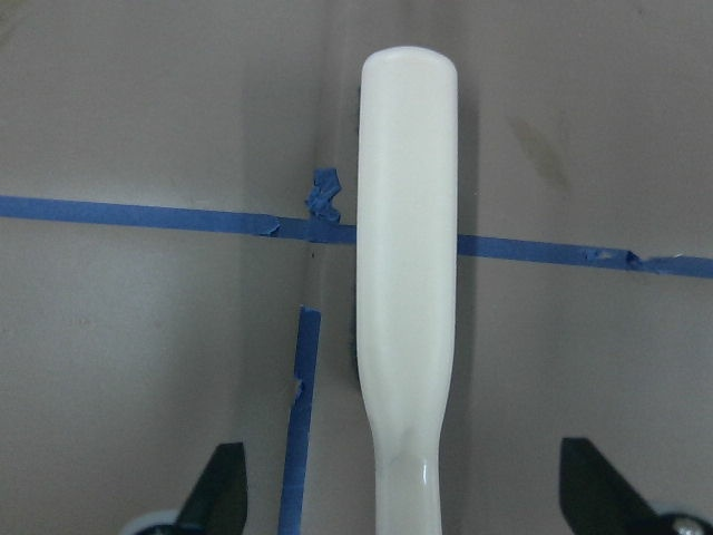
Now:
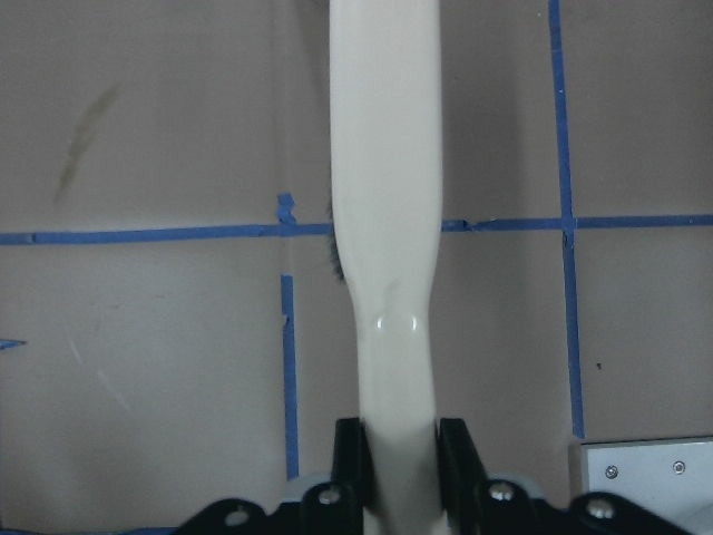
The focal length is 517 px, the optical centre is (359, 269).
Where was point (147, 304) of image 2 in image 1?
[60, 332]
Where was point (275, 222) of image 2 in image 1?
[302, 214]
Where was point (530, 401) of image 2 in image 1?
out of view
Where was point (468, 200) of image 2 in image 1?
[638, 216]
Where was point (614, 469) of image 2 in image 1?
out of view
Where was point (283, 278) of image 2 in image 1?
[304, 314]
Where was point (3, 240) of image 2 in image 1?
out of view
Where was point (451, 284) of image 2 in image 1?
[595, 360]
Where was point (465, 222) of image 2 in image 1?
[631, 255]
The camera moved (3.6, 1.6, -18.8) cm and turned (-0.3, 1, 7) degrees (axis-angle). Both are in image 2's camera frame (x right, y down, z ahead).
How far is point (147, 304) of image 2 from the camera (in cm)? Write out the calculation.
Match in image 1: (60, 332)
Lens distortion: small
Without the rotation = (60, 332) rotated by (0.3, -1, -7) degrees = (58, 367)
Shift in x = 58 - 147 = -89 px
Pixels from centre = 58 - 359 = -301 px
Depth = (focal length * move right - pixels from centre * move ahead) / shift = (517 * 3.6 - (-301) * (-18.8)) / (-89) = (1861.2 - 5658.8) / (-89) = -3797.6 / (-89) = 42.7 cm
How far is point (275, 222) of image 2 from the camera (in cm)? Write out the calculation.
Match in image 1: (302, 214)
Lens distortion: small
Without the rotation = (302, 214) rotated by (0.3, -1, -7) degrees = (286, 219)
Shift in x = 286 - 275 = 11 px
Pixels from centre = 286 - 359 = -73 px
Depth = (focal length * move right - pixels from centre * move ahead) / shift = (517 * 3.6 - (-73) * (-18.8)) / 11 = (1861.2 - 1372.4) / 11 = 488.8 / 11 = 44.4 cm
